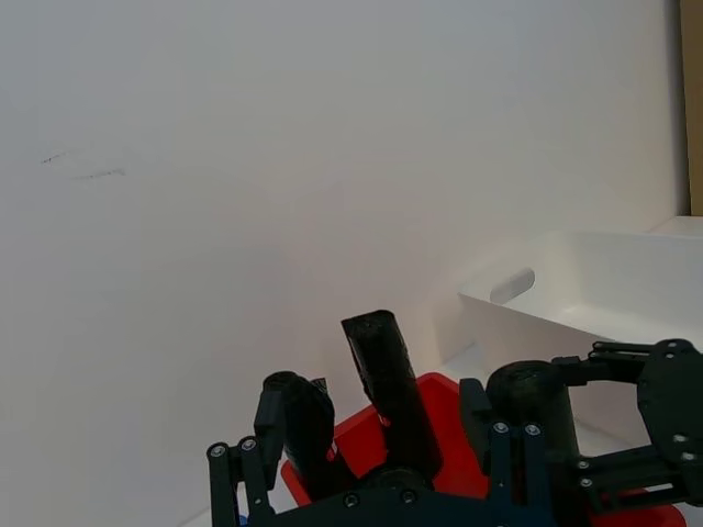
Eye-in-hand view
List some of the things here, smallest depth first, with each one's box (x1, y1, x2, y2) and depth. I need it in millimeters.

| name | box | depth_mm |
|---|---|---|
| red plastic bin | [281, 373, 687, 527] | 403 |
| white plastic box | [460, 233, 703, 445] | 575 |

